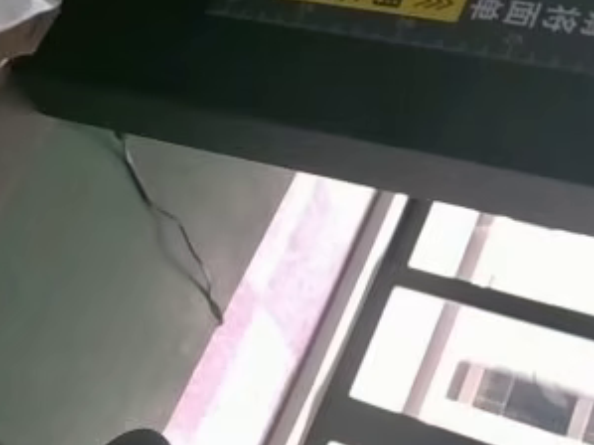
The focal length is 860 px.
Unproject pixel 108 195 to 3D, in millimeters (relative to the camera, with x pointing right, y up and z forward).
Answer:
(-126, 17, 570)

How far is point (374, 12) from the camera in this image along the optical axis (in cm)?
37.5

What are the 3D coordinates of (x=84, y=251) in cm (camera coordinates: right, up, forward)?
(-14.0, -2.0, 56.0)

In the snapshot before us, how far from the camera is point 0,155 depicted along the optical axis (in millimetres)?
427

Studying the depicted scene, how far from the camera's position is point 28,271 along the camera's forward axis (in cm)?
51.8

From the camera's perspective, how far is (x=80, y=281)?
1.852 feet

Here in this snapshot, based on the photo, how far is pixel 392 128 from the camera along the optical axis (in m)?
0.34

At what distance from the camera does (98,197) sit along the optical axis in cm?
56.2

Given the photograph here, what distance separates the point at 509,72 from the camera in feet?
1.12

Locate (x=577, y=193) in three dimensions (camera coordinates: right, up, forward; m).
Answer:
(0.100, 0.010, 0.313)

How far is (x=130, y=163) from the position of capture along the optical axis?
57.8 centimetres

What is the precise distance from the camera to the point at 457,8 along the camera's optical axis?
364 millimetres
